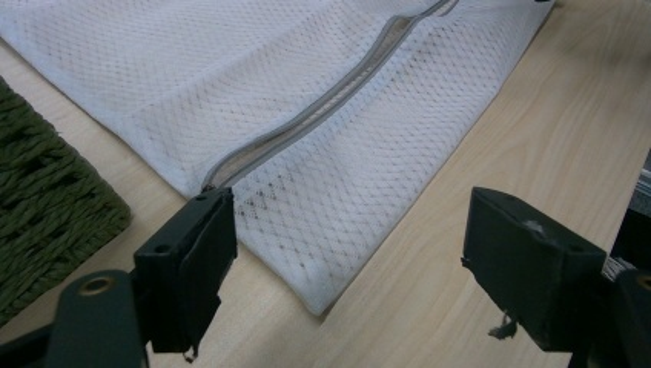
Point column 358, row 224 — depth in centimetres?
17.3 cm
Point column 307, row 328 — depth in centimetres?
14.4 cm
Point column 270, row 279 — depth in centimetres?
15.6 cm
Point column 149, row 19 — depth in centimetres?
26.8 cm
